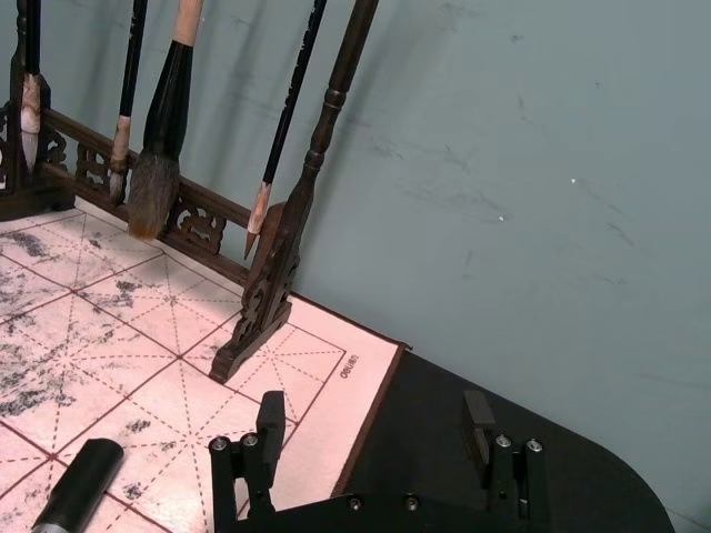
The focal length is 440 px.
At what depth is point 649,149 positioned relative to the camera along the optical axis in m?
0.328

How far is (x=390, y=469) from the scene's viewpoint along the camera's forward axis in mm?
292

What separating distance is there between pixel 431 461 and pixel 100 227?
368 millimetres

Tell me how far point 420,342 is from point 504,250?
12.3 cm

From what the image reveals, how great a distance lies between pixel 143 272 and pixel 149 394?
142 mm

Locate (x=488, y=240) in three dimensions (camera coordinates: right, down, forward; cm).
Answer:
(11.9, -2.3, 38.6)

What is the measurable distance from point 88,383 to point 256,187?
0.231m

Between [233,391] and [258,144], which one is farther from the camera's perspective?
[258,144]

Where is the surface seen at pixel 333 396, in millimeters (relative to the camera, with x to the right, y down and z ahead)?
(-15, 100, 335)

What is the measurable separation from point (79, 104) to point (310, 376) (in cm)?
37.7

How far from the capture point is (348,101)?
0.379 m

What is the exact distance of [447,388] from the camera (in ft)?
1.273

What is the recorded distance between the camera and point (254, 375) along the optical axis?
0.328 m

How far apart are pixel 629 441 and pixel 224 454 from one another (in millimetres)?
426

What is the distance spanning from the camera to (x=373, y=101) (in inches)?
14.68

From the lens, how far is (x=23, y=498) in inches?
8.19

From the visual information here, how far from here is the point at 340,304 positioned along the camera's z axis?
1.467ft

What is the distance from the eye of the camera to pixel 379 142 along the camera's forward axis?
0.384m

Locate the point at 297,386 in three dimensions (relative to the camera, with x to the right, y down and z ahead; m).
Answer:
(-0.042, 0.091, 0.331)

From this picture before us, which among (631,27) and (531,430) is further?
(531,430)
